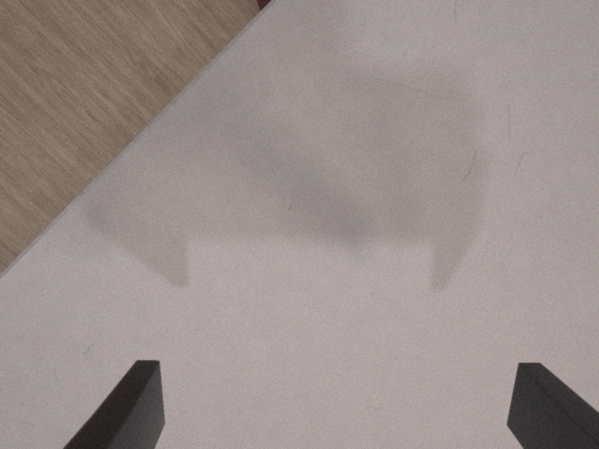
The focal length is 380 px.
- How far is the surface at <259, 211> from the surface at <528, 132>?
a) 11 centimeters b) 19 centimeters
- a
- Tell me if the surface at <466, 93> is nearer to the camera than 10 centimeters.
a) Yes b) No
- b
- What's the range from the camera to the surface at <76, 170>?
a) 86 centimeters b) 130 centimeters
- a
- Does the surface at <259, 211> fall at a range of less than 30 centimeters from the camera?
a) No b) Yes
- b
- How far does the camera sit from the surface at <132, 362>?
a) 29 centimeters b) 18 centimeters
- b
